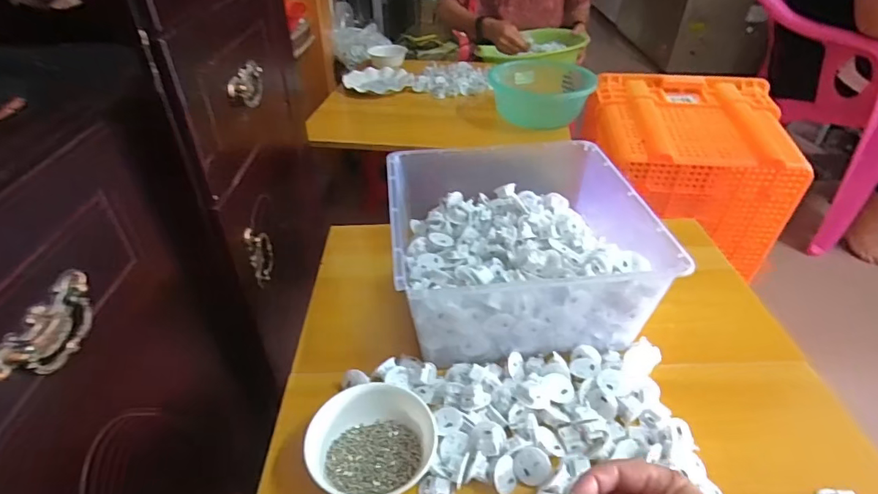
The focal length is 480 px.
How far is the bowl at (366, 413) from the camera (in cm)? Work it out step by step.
Opposite edges: (303, 439), (437, 439)
Actual span ~ 13.3 cm
Span in the image = 437 - 303 = 134 px
Distance = focal length * actual span / span in the image = 480 * 13.3 / 134 = 47.6 cm
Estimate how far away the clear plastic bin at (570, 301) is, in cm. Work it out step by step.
Opposite edges: (392, 261), (694, 261)
Actual span ~ 40.0 cm
Span in the image = 694 - 392 = 302 px
Distance = focal length * actual span / span in the image = 480 * 40.0 / 302 = 63.6 cm
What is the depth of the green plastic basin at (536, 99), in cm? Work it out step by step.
Opposite edges: (488, 83), (597, 83)
Actual span ~ 26.9 cm
Span in the image = 597 - 488 = 109 px
Distance = focal length * actual span / span in the image = 480 * 26.9 / 109 = 118.5 cm
